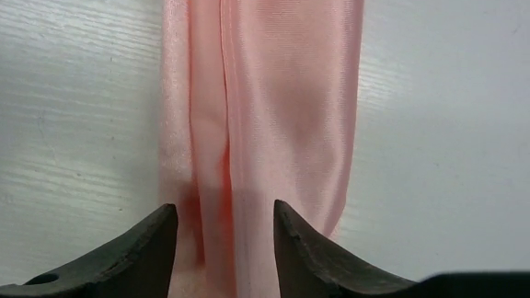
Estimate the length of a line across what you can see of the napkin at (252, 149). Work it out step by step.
Physical size ≈ 9.3 cm
Endpoints: (160, 149), (352, 149)
Apparent size = 352 − 160 = 192 px
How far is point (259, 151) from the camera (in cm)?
15.9
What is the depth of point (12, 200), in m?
0.17
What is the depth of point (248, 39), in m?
0.16
